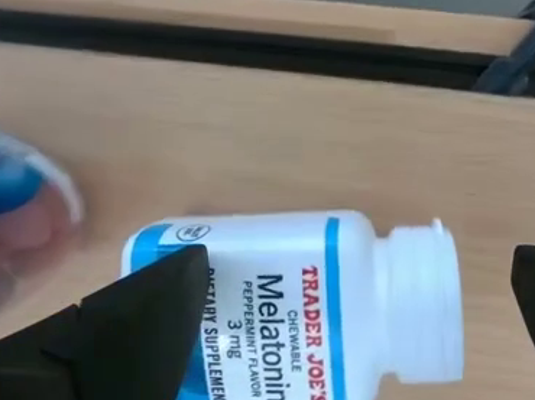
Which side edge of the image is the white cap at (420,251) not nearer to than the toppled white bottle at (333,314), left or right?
left
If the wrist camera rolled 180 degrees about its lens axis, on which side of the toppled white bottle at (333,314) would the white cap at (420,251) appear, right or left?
left
